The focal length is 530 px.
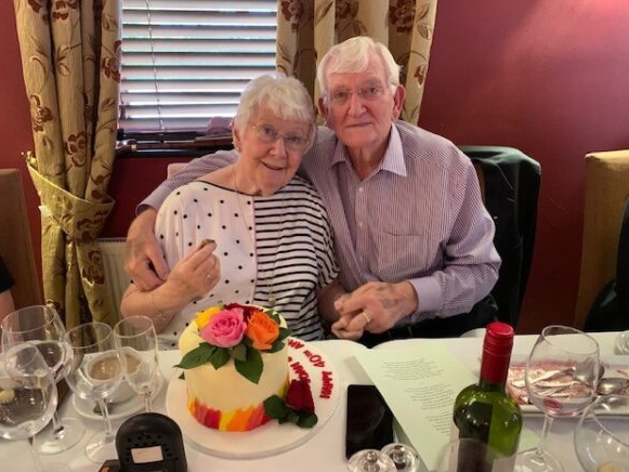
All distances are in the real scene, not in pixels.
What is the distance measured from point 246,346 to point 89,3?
4.69 feet

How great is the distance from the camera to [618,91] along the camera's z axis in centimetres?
222

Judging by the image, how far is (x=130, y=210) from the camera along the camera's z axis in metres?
2.12

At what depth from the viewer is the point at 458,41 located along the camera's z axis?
81.2 inches

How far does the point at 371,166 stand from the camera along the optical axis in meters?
1.61

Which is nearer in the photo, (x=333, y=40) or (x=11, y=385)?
(x=11, y=385)

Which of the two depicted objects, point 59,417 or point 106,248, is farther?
point 106,248

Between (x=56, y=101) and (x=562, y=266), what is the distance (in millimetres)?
2212

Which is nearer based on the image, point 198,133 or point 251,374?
point 251,374

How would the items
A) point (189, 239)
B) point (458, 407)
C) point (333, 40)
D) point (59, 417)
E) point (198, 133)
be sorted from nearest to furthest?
point (458, 407)
point (59, 417)
point (189, 239)
point (333, 40)
point (198, 133)

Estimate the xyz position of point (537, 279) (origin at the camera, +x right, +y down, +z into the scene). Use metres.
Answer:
(1.04, 0.21, 2.50)

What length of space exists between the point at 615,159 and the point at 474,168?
45 cm

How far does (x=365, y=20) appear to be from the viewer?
1.85m

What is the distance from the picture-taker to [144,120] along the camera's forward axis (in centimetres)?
218

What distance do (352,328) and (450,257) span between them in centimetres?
44

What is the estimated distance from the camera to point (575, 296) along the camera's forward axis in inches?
100

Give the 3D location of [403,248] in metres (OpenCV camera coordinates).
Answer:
(0.26, 0.04, 1.58)

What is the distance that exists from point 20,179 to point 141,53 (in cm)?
81

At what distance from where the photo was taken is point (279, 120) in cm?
146

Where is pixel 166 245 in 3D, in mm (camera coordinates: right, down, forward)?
(-418, 26, 1505)

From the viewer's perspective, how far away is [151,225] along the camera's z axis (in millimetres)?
1519

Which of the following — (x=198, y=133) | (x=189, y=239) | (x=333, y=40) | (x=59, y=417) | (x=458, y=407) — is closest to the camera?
(x=458, y=407)

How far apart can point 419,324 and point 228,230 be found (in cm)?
63
